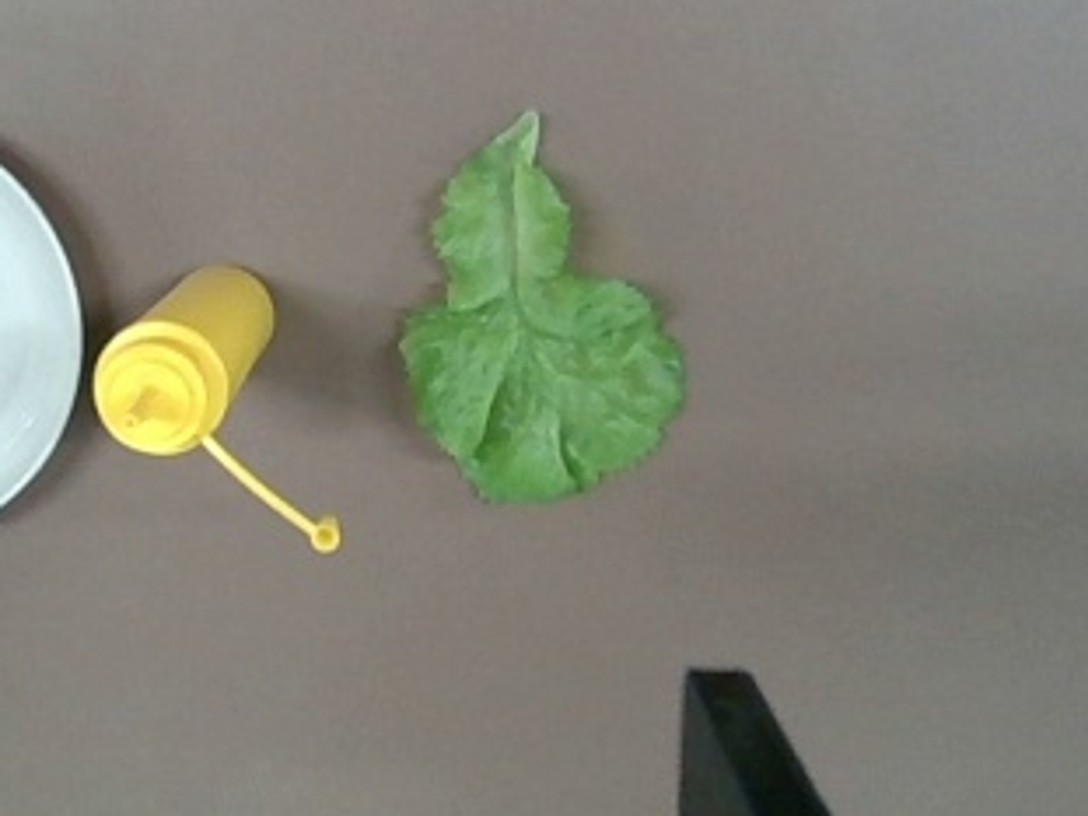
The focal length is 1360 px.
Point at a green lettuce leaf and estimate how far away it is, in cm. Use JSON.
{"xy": [544, 369], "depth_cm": 58.9}
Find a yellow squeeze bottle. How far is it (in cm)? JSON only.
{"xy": [173, 369], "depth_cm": 45.9}
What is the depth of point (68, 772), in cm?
64.6
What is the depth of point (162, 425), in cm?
46.1
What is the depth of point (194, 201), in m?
0.61
